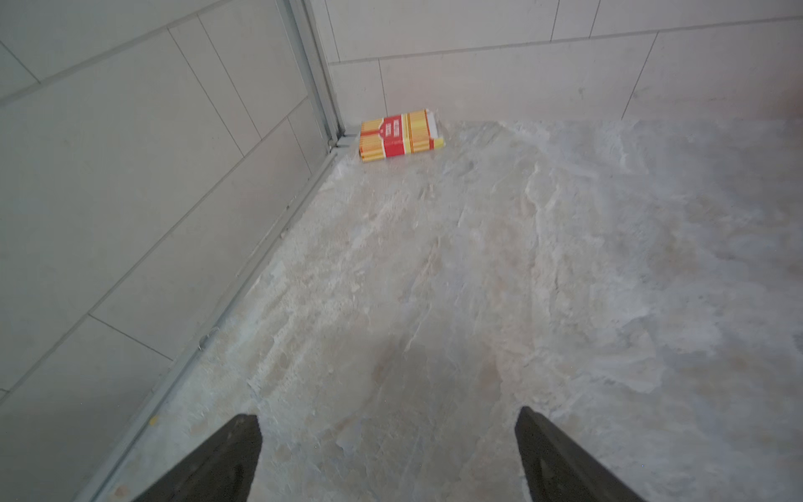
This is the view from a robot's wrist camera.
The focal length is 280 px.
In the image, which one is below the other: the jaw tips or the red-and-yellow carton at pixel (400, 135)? The jaw tips.
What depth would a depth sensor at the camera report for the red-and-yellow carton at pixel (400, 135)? Roughly 0.357 metres.
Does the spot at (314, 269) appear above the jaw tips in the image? Yes.
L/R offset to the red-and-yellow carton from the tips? Right: 0.010 metres.
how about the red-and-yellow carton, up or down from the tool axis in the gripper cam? Up.
